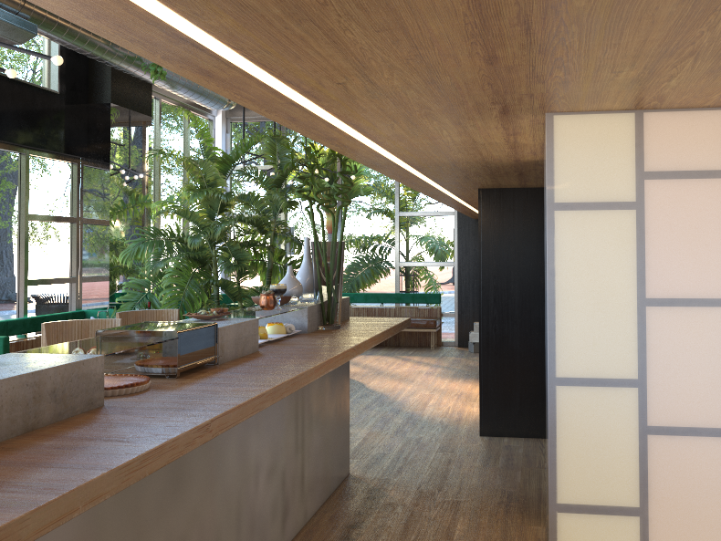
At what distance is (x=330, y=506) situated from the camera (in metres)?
4.89

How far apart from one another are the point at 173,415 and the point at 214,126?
1176cm

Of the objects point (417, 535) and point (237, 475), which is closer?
point (237, 475)

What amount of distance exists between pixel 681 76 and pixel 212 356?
203 cm

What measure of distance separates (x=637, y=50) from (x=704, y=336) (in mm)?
1279

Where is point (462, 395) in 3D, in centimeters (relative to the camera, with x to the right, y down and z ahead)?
(107, 130, 853)

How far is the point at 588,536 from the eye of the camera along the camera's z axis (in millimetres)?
2997

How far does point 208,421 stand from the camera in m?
2.25

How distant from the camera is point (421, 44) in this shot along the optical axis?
200 centimetres

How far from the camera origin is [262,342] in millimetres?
3980

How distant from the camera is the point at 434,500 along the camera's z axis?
16.3 feet

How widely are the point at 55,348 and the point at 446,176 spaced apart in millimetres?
3420

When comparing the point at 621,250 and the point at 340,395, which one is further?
the point at 340,395

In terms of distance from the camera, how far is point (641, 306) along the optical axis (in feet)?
9.62

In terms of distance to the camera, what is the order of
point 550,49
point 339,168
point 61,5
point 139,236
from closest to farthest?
point 61,5 < point 550,49 < point 139,236 < point 339,168

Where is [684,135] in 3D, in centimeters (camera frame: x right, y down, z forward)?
(118, -49, 289)

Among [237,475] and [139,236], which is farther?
[139,236]

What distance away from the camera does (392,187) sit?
13200 mm

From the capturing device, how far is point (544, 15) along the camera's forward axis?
175 centimetres

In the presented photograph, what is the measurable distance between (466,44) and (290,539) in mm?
3102

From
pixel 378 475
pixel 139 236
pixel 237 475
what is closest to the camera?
pixel 237 475

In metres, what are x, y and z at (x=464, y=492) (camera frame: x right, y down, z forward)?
(0.66, 1.38, 5.13)

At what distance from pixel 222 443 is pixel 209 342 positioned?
0.44 metres
